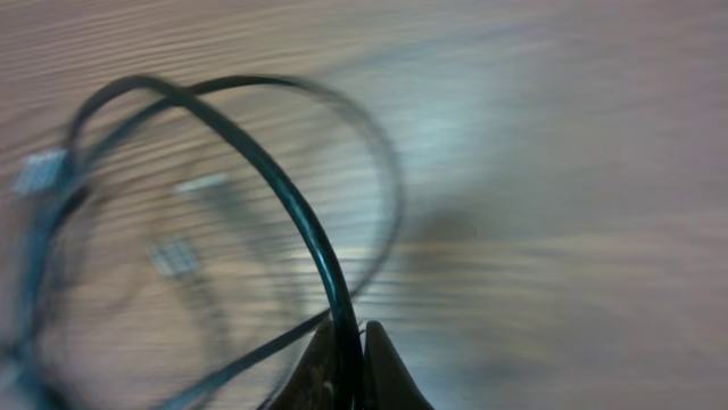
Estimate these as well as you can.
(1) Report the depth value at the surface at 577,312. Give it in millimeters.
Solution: 206 millimeters
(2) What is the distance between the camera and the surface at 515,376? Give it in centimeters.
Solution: 21.2 centimeters
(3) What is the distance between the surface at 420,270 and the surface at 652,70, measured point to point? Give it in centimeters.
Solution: 16.8 centimeters
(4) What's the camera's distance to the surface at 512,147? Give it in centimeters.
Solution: 21.1 centimeters
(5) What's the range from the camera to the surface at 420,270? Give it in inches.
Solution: 8.7 inches
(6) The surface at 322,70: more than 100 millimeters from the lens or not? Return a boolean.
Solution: true
